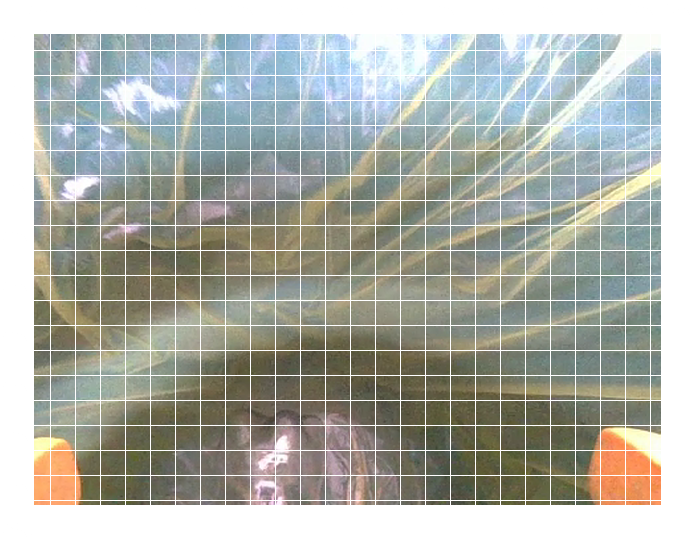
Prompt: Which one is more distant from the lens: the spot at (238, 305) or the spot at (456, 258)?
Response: the spot at (238, 305)

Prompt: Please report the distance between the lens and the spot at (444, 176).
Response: 12.7cm

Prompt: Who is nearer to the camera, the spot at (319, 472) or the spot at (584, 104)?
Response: the spot at (584, 104)

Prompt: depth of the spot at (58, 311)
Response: 12.9cm

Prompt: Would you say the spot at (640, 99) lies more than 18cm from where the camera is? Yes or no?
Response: no

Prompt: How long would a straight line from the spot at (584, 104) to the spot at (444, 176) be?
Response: 3.5cm

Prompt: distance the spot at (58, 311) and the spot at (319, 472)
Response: 22.3cm

